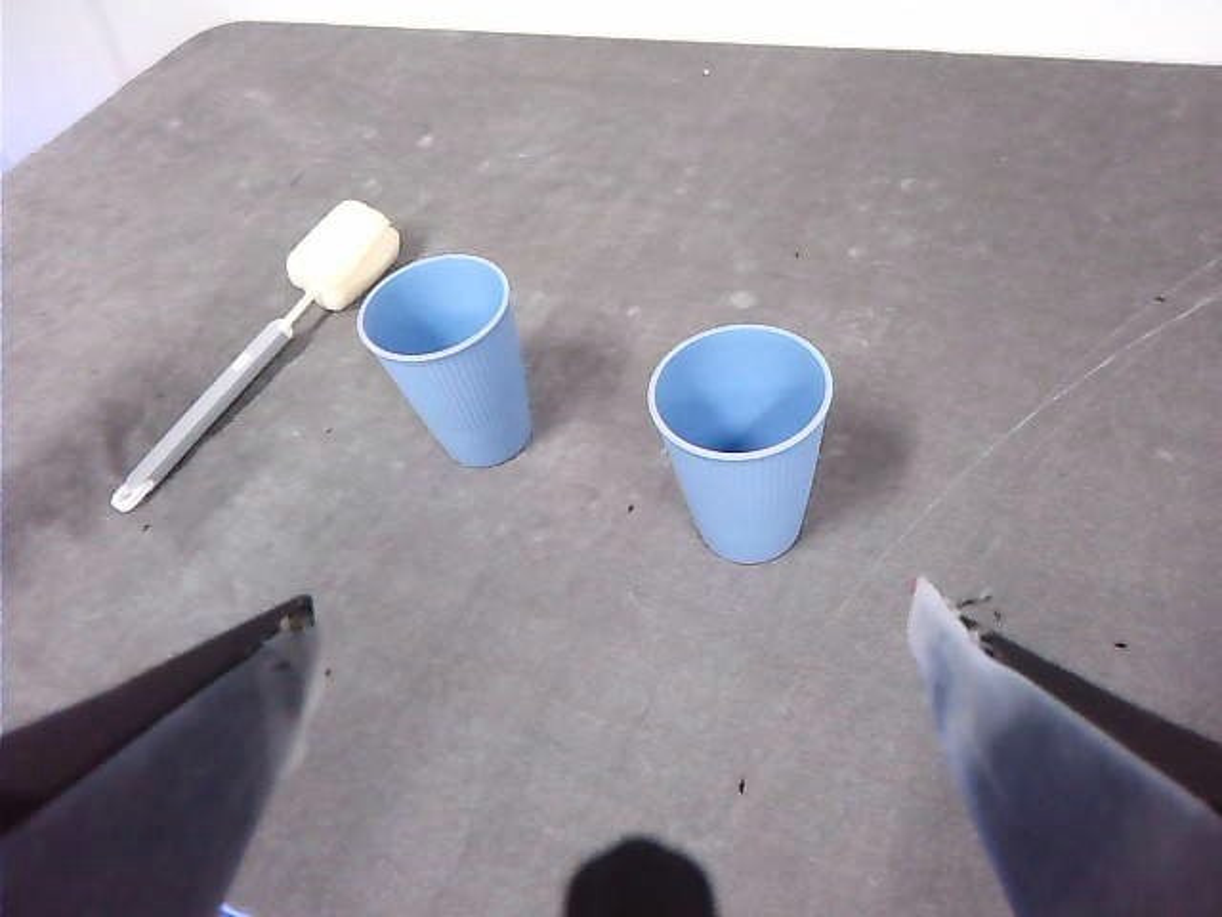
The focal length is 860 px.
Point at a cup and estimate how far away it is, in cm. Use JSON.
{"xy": [739, 396], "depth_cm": 43.9}
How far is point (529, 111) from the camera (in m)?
0.77
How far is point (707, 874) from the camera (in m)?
0.36
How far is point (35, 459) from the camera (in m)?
0.59
